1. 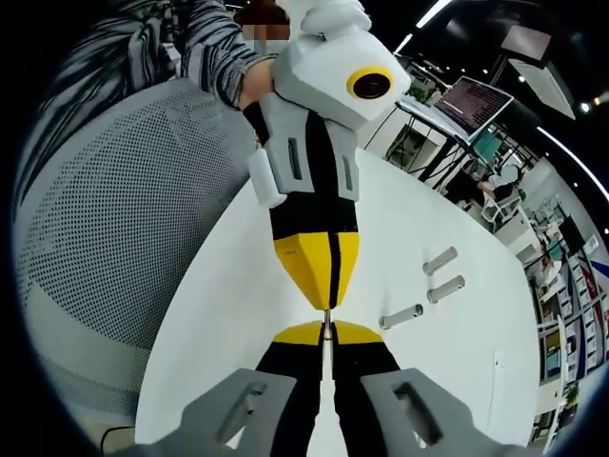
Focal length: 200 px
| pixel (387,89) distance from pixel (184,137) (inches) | 8.2 |
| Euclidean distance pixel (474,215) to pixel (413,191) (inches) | 95.7 |
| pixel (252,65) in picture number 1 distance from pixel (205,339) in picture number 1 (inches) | 9.4 |
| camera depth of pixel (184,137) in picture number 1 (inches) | 6.8 |
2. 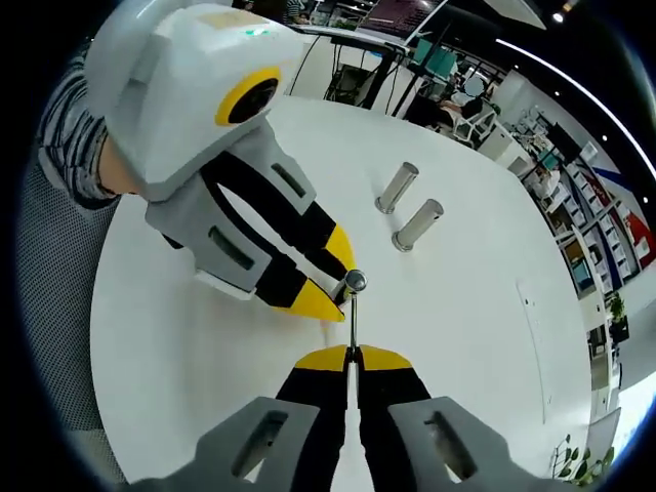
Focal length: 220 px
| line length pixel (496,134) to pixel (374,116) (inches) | 126.1 |
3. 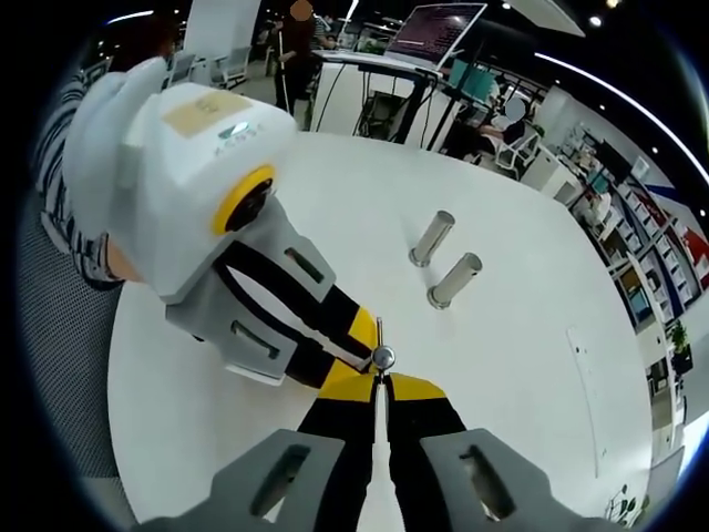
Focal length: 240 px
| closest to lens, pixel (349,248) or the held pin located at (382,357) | held pin located at (382,357) |
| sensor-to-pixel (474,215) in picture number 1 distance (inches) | 80.7 |
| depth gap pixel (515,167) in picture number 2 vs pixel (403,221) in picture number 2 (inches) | 86.9 |
